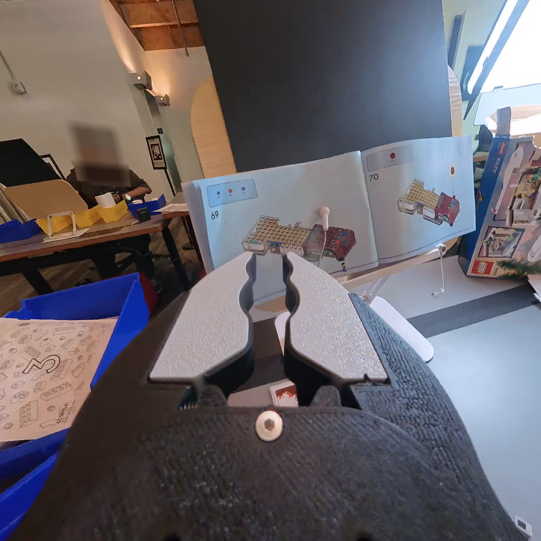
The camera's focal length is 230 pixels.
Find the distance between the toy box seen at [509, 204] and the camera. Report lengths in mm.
410 mm
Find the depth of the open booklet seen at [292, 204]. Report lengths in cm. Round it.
23 cm
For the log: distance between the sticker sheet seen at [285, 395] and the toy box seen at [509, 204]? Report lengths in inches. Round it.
20 in
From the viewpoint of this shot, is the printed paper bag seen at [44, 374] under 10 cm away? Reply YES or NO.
NO
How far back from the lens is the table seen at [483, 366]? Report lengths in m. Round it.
0.32 m
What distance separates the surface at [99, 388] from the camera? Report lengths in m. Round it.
0.06 m
